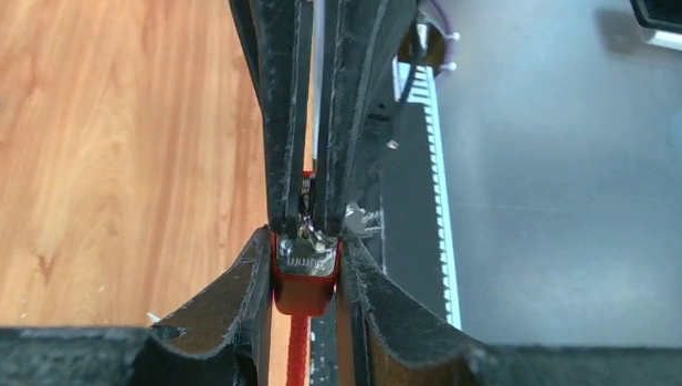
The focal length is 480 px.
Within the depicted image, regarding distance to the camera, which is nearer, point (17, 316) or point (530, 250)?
point (17, 316)

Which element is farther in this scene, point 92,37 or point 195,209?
point 92,37

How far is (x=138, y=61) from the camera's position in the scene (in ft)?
1.400

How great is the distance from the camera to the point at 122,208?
37.4cm

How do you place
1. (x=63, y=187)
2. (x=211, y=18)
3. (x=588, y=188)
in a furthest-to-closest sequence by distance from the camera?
(x=588, y=188) > (x=211, y=18) > (x=63, y=187)

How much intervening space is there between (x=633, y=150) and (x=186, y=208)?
0.481 meters

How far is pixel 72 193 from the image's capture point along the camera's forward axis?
36.8 centimetres

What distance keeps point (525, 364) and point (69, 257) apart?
1.267ft

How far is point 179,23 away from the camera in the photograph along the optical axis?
0.454m

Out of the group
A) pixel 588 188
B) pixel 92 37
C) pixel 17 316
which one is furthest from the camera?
pixel 588 188

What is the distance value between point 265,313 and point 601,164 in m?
0.531

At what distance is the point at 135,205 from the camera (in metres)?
0.378

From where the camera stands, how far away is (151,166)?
1.291ft

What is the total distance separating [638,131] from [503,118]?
0.172m

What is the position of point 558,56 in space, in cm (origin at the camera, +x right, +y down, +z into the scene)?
(25.5, -16.0, 57.3)

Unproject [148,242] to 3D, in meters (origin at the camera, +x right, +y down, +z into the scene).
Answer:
(-0.153, 0.039, 0.370)

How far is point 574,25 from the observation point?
601 millimetres

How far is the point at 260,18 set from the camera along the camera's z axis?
0.282 ft

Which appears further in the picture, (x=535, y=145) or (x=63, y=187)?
(x=535, y=145)

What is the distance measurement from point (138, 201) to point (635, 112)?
0.549 meters

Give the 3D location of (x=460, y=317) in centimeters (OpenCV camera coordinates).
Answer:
(10.1, 10.6, 41.6)

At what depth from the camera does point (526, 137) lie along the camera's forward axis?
51.2 cm

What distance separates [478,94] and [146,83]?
337mm
